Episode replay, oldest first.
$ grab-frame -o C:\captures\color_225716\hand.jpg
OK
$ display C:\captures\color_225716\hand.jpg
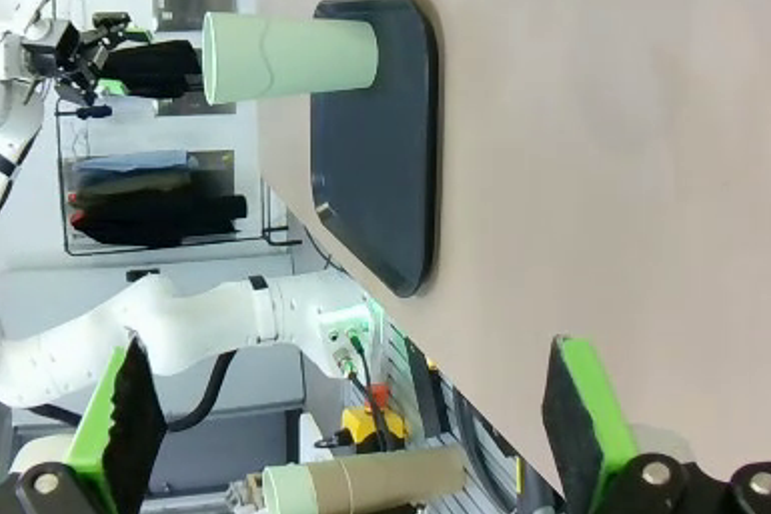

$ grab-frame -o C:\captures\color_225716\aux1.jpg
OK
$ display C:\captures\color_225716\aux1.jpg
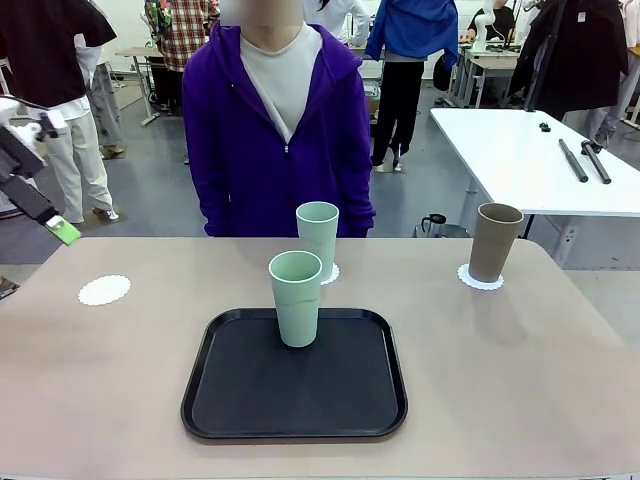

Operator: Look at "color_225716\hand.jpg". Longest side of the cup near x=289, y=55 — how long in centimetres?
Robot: ~16.5 cm
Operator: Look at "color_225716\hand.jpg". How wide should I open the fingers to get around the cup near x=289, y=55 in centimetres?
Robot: ~7.2 cm
